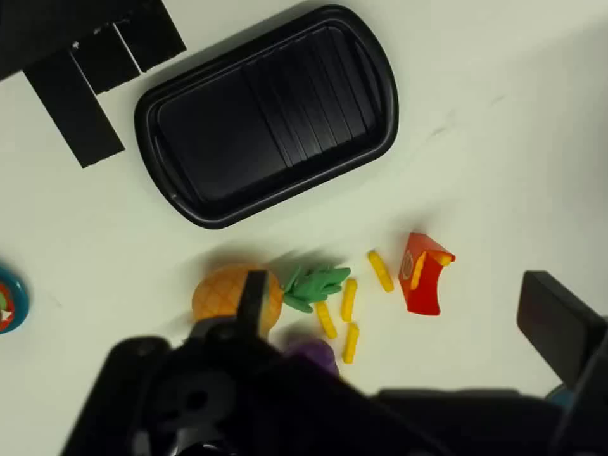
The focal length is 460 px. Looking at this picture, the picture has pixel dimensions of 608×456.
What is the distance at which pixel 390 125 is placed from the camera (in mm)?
477

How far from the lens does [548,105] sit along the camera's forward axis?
503 millimetres

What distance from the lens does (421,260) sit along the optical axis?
19.66 inches

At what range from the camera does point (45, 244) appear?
0.514 metres

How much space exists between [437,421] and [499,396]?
1.7 cm

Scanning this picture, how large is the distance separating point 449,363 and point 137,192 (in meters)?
0.447

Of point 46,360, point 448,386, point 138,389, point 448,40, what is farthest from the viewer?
point 448,386

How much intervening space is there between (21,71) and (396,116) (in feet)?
1.219

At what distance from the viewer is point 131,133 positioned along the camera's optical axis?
0.478 metres

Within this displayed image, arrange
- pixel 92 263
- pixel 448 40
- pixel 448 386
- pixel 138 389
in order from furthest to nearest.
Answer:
pixel 448 386 → pixel 92 263 → pixel 448 40 → pixel 138 389

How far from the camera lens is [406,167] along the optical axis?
1.687ft

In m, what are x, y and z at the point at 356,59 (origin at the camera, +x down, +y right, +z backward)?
(-0.167, 0.052, -0.461)

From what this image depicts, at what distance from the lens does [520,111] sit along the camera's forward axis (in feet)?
1.649

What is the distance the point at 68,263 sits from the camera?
20.66 inches

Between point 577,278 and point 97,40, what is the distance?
0.606 m

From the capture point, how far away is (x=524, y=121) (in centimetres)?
50.7

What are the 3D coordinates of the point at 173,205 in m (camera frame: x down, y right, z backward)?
(-0.024, -0.137, -0.487)

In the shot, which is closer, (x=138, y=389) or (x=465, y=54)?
(x=138, y=389)

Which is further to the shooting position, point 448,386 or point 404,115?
point 448,386

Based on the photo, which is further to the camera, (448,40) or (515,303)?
(515,303)

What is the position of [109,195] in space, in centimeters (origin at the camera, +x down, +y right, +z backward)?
(-3.5, -21.0, -50.1)

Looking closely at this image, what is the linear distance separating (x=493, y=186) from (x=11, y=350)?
0.602 m

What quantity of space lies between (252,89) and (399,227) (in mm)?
225
